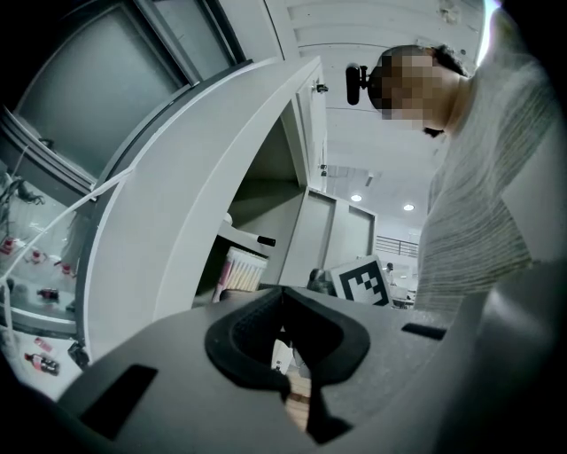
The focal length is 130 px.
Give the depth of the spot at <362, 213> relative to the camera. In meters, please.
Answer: 0.394 meters
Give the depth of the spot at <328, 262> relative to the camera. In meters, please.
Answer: 0.337 meters
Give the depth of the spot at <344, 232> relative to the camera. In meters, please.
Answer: 0.365 meters
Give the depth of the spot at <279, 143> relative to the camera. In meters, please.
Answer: 0.292 meters
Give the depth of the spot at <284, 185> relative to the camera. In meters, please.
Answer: 0.435 meters
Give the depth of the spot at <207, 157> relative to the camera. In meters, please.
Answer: 0.091 meters
